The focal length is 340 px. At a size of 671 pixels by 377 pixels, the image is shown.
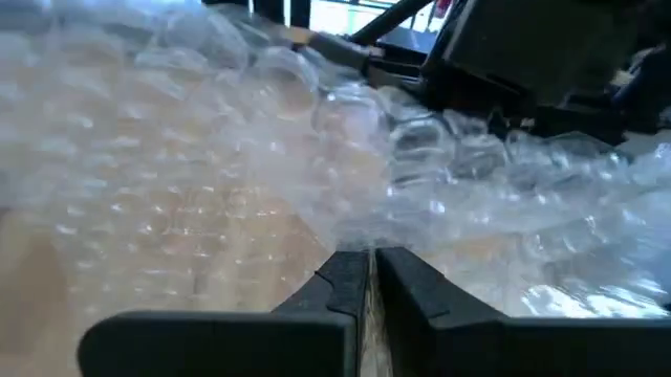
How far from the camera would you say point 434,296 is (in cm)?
6.5

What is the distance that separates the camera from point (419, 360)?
62mm

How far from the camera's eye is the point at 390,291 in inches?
3.27

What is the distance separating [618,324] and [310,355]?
0.032 meters

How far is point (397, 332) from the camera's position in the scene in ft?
0.258

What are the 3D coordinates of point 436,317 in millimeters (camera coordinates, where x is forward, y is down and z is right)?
(57, 22, 17)

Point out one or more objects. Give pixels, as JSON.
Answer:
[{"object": "bubble wrap", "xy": [368, 226]}]

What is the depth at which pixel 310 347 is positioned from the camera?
1.41 inches

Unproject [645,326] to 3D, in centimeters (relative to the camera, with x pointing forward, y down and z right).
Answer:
(3.4, 1.3, 3.1)

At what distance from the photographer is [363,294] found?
66mm

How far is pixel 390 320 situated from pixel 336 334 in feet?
0.181

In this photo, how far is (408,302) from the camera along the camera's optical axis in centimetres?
6.8

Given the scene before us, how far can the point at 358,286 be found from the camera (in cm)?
7.0
